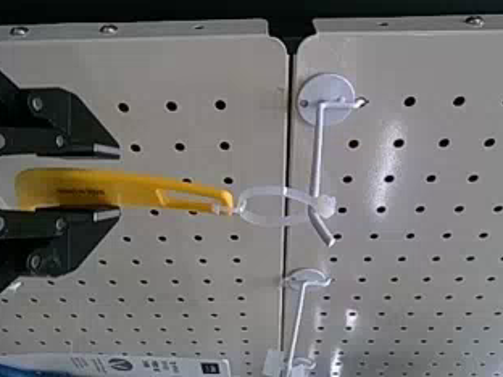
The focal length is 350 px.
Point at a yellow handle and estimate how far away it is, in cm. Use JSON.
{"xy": [57, 187], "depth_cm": 14.3}
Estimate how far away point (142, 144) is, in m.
0.224
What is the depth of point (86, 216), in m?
0.130
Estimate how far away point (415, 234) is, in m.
0.275
